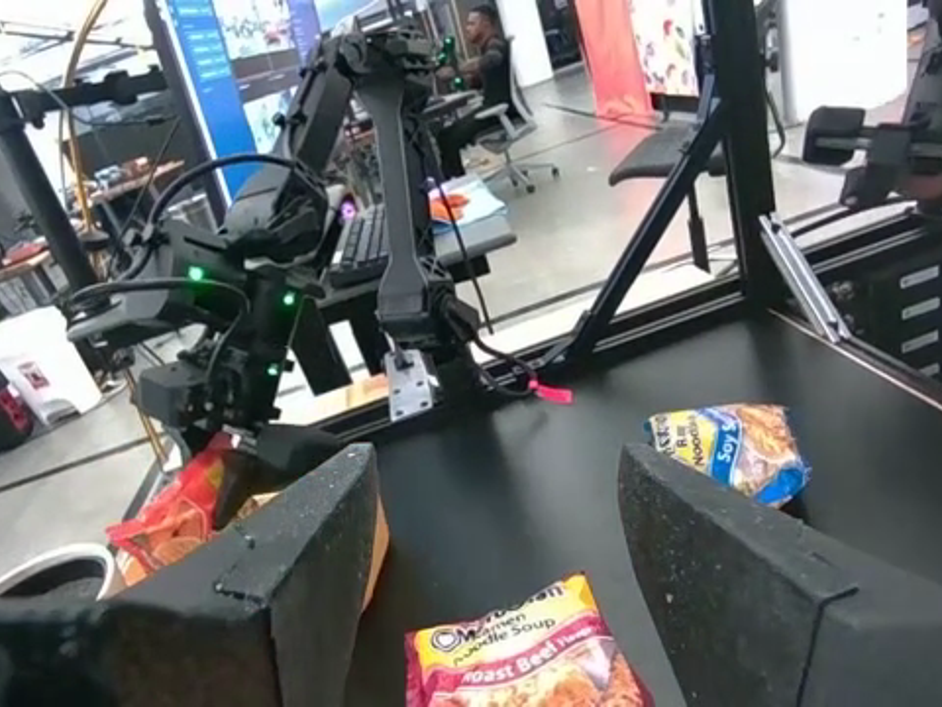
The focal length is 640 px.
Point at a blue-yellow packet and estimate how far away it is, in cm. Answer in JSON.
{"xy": [731, 440], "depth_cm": 47.3}
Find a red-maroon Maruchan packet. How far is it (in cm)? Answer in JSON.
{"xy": [534, 656], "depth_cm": 37.6}
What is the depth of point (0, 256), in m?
3.974
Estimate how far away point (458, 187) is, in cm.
140.9
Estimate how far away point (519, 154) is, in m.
5.114
